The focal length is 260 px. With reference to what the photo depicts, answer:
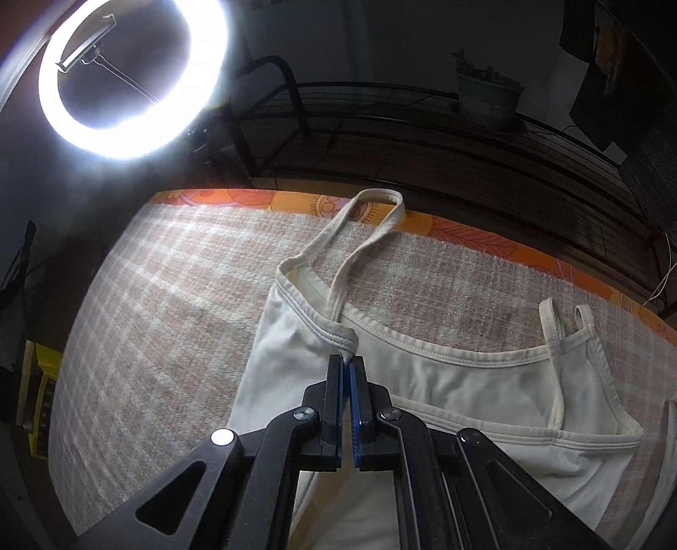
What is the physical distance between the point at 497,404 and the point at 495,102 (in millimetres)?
525

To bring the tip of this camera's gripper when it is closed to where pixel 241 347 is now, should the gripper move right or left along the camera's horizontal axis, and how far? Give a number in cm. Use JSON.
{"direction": "left", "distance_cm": 6.9}

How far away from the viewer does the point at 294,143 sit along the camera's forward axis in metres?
0.807

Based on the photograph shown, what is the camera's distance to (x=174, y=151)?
25.3cm

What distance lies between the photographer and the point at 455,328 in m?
0.153

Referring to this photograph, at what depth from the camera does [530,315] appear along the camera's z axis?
146 mm

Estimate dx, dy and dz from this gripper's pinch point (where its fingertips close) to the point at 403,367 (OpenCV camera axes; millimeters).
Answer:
(35, 7, 18)

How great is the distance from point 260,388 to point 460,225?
0.189m

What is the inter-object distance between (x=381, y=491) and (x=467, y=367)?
0.288 ft

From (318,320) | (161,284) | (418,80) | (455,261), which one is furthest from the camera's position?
(418,80)

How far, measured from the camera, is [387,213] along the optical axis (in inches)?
8.02

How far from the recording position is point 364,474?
0.119m

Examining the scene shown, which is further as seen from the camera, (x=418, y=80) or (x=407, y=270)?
(x=418, y=80)

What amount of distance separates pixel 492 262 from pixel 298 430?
0.170 metres

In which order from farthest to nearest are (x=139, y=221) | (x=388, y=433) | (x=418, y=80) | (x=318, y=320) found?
1. (x=418, y=80)
2. (x=139, y=221)
3. (x=318, y=320)
4. (x=388, y=433)

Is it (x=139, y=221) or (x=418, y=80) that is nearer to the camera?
(x=139, y=221)

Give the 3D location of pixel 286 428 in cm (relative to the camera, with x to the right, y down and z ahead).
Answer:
(-1.7, 4.2, 7.3)

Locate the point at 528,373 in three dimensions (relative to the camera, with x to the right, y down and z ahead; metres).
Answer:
(0.119, 0.051, 0.129)

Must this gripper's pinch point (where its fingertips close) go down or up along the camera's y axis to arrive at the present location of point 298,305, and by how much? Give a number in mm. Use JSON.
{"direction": "up", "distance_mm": 29}

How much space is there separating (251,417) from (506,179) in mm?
846

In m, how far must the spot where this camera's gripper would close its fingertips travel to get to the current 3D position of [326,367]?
0.022

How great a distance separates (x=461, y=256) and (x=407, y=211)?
0.196 ft

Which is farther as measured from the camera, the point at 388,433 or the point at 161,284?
the point at 161,284

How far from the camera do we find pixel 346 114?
1.589ft

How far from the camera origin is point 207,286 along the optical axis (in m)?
0.201

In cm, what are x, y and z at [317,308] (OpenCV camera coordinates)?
(-1.6, 1.0, 17.3)

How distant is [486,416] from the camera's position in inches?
4.91
